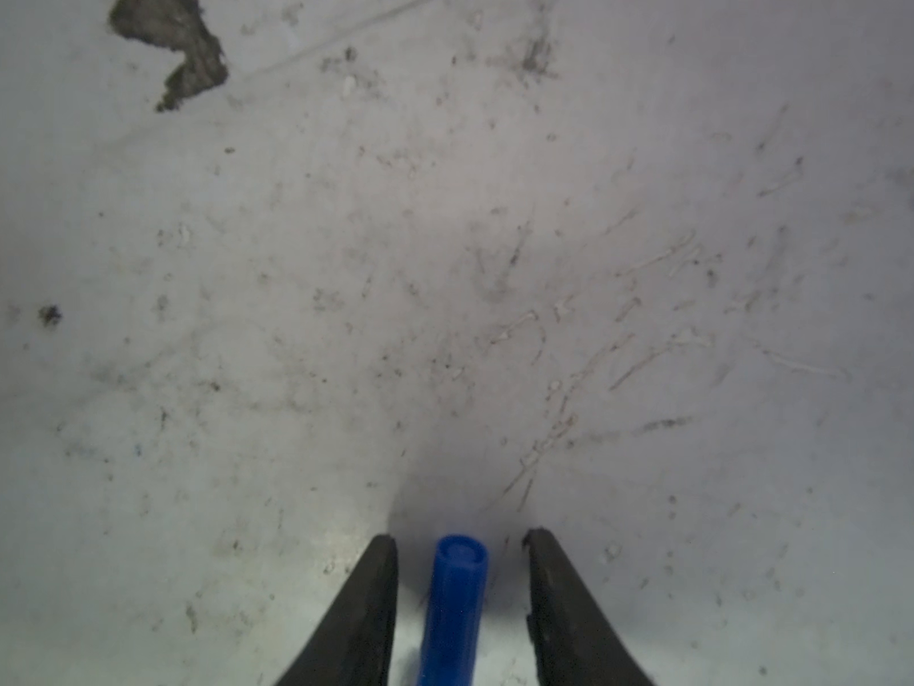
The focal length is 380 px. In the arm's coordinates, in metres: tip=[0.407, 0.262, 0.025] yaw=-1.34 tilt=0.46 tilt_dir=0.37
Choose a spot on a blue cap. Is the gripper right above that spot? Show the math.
Blue cap: at (453, 600)
Spot straight below the gripper: (460, 554)
Gap right in the image ~ 0.000 m
Gap up in the image ~ -0.006 m
Image right, in the arm's axes = (cos(yaw), sin(yaw)) = (cos(-1.34), sin(-1.34)) = (0.229, -0.973)
Image up, in the arm's axes = (-sin(yaw), cos(yaw)) = (0.973, 0.229)
Move = gap right * image right + gap up * image up = 0.000 * (0.229, -0.973) + (-0.006) * (0.973, 0.229) = (-0.006, -0.001) m
Target = tip + move = (0.407, 0.262) + (-0.006, -0.001) = (0.401, 0.261) m
Distance to move = sqrt((-0.006)**2 + (-0.001)**2) = 0.006 m
Lined up (within 0.02 m)? 0.006 < 0.02, so yes
